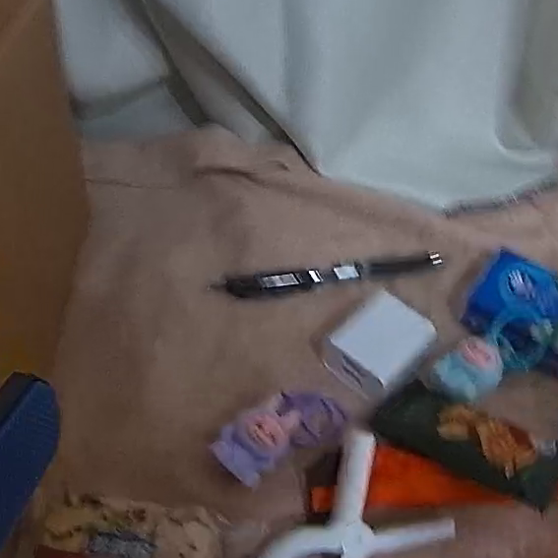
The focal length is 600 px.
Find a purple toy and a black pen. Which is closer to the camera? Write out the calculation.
Purple toy: pixel (296, 419), depth ≈ 26.4 cm
Black pen: pixel (275, 281), depth ≈ 32.5 cm
Compare the depths: 26.4 < 32.5
Closer: purple toy
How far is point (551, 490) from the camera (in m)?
0.216
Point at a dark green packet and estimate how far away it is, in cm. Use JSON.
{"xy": [476, 446], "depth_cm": 23.4}
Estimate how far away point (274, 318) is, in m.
0.315
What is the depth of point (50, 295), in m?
0.288
